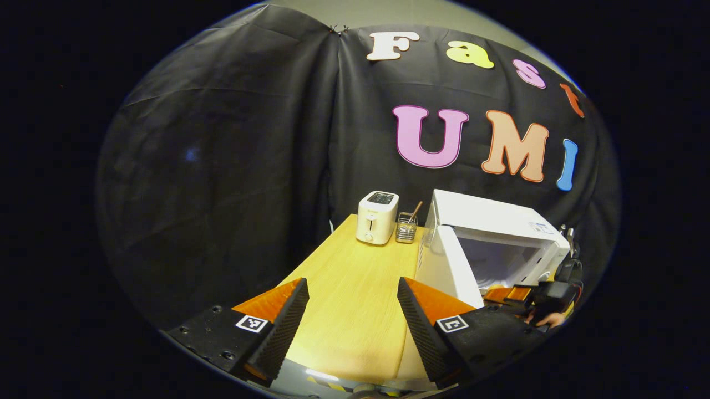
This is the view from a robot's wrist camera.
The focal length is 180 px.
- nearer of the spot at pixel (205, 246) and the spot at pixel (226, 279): the spot at pixel (205, 246)
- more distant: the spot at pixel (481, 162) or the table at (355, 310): the spot at pixel (481, 162)
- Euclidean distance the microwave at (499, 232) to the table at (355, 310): 370mm
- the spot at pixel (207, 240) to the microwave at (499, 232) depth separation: 69mm
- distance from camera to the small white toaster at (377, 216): 564mm
